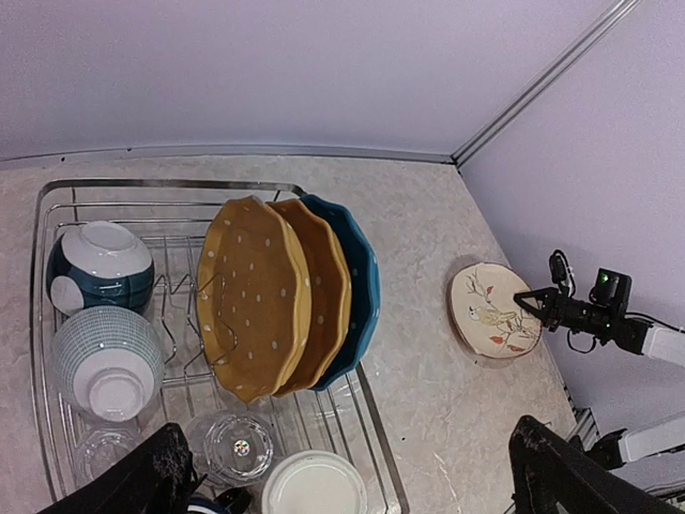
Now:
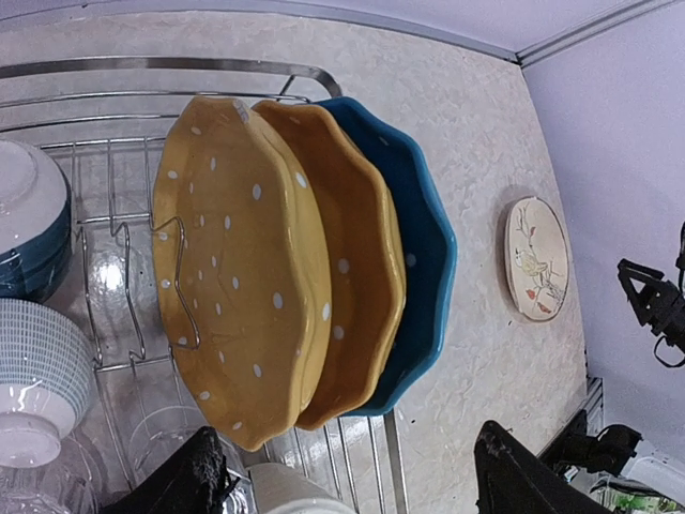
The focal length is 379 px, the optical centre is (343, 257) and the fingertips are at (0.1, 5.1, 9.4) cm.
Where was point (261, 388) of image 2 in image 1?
[277, 354]
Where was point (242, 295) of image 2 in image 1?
[262, 303]
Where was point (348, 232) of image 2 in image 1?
[318, 260]
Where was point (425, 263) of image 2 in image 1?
[358, 268]
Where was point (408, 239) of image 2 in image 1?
[350, 261]
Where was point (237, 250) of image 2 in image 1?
[258, 279]
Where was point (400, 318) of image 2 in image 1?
[351, 302]
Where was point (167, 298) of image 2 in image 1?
[208, 337]
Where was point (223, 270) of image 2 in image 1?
[249, 295]
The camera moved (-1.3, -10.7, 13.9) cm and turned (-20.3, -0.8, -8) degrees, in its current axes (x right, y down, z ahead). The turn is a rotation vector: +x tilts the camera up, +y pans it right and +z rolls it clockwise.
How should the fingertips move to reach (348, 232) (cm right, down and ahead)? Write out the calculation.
Same point in image 1: (318, 260)
Lens distortion: small
Corrected for the turn = (318, 260) rotated by (20.3, 0.8, 8) degrees = (332, 117)
Disparity in y = 117 − 232 = -115 px
Pixels from centre = 117 − 257 = -140 px
Depth = (focal length × move down − pixels from centre × move ahead) / disparity = (379 × (-10.7) − (-140) × 13.9) / (-115) = (-4055.3 − (-1946)) / (-115) = -2109.3 / (-115) = 18.3 cm
Right of the camera = (x − centre x) × depth / focal length = (348 − 343) × 18.3 / 379 = 0.2 cm
Down from the camera = (y − centre y) × depth / focal length = (232 − 257) × 18.3 / 379 = -1.2 cm
Offset = (right, down, depth) − fingertips = (0.2, -1.2, 18.3) − (0.1, 5.1, 9.4) = (0.1, -6.3, 8.9) cm
If I closed now, would that point be between the fingertips? no
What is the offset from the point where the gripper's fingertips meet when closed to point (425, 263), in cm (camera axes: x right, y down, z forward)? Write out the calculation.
Same point in image 1: (358, 268)
Lens distortion: small
Corrected for the turn = (358, 268) rotated by (20.3, 0.8, 8) degrees = (372, 132)
Disparity in y = 132 − 263 = -131 px
Pixels from centre = 132 − 257 = -125 px
Depth = (focal length × move down − pixels from centre × move ahead) / disparity = (379 × (-10.7) − (-125) × 13.9) / (-131) = (-4055.3 − (-1737.5)) / (-131) = -2317.8 / (-131) = 17.7 cm
Right of the camera = (x − centre x) × depth / focal length = (425 − 343) × 17.7 / 379 = 3.8 cm
Down from the camera = (y − centre y) × depth / focal length = (263 − 257) × 17.7 / 379 = 0.3 cm
Offset = (right, down, depth) − fingertips = (3.8, 0.3, 17.7) − (0.1, 5.1, 9.4) = (3.7, -4.8, 8.3) cm
If I closed now, would that point be between the fingertips? no
